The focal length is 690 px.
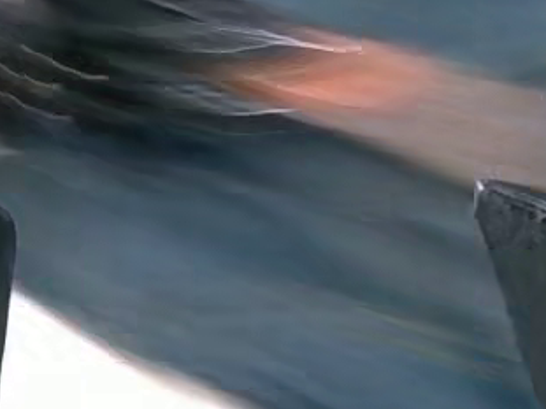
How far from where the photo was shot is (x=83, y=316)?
0.270 m

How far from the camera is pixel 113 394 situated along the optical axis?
0.248 meters

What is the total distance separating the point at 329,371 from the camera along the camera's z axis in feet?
0.680

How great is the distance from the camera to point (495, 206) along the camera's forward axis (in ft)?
0.336

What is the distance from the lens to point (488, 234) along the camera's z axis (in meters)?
0.105

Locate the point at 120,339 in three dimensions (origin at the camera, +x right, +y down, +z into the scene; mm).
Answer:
(-58, 51, 257)

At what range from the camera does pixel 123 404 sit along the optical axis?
0.796ft

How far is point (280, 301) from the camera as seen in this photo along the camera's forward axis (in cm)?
22.6

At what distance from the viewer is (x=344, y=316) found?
211mm

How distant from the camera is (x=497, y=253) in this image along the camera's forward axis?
10.3 centimetres
